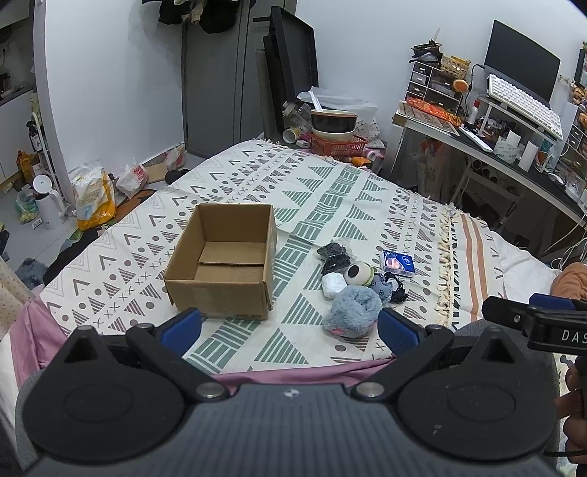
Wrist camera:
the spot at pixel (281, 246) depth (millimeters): 575
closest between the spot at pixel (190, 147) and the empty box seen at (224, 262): empty box seen at (224, 262)
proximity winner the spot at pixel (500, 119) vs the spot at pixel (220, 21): spot at pixel (500, 119)
